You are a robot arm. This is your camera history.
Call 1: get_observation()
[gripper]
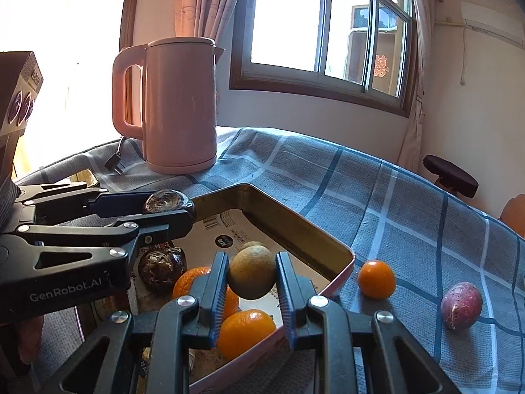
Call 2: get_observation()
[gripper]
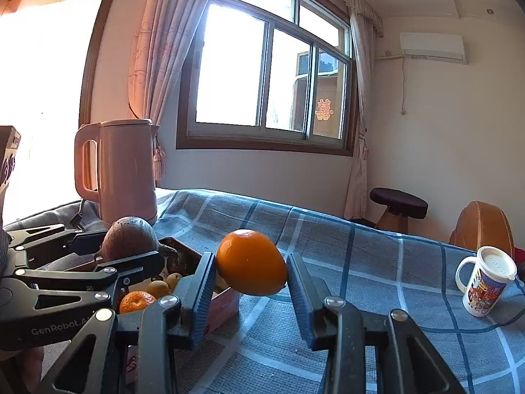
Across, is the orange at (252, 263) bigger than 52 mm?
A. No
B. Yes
A

